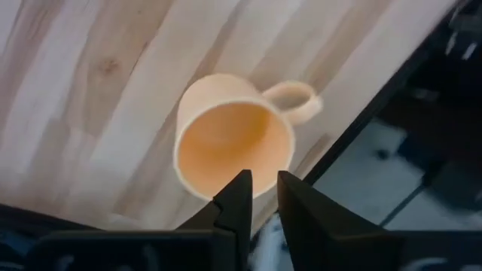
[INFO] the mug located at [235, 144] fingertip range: 147 mm
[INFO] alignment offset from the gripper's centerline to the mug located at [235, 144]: left 19 mm, then down 38 mm
